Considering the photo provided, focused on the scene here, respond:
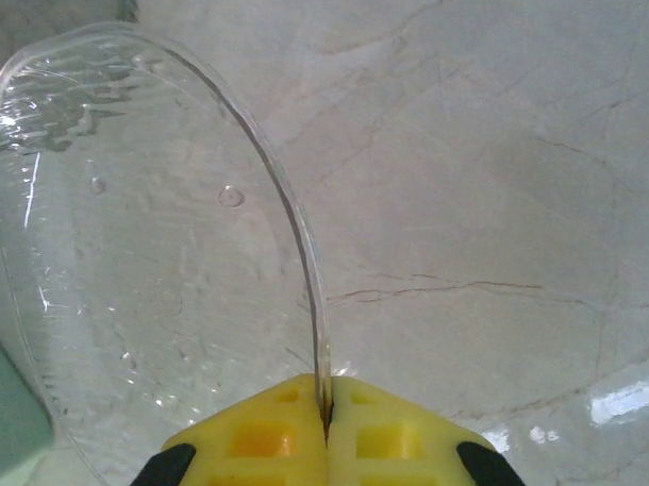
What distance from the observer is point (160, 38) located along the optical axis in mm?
169

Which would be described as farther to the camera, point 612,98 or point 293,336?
point 293,336

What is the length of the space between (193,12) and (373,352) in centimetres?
14.7

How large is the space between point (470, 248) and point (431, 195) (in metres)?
0.020

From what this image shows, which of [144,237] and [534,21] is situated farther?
[144,237]

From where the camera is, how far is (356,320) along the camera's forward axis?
15.0 centimetres

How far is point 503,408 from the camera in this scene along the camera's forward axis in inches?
5.23

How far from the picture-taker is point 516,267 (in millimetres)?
125

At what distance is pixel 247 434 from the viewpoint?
6.9 centimetres

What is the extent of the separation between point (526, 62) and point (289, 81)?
0.075 meters

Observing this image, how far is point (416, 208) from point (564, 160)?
0.043 meters

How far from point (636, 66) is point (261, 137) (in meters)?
0.114

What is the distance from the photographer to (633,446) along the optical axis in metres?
0.119

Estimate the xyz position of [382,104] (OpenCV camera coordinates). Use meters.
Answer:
(0.019, -0.044, 0.134)

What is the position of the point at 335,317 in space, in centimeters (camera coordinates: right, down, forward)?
(0.4, 2.7, 15.4)

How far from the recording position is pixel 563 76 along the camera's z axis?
0.112 m

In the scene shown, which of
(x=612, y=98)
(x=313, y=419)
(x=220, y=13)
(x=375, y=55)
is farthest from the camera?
(x=220, y=13)

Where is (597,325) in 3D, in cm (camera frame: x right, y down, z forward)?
(7.7, 2.3, 11.8)

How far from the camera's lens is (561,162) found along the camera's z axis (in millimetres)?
116

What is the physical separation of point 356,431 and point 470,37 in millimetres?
111

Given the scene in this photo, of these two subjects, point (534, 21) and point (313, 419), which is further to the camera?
point (534, 21)

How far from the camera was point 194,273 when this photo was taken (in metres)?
0.143

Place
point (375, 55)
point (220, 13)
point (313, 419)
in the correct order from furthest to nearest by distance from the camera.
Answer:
point (220, 13) → point (375, 55) → point (313, 419)
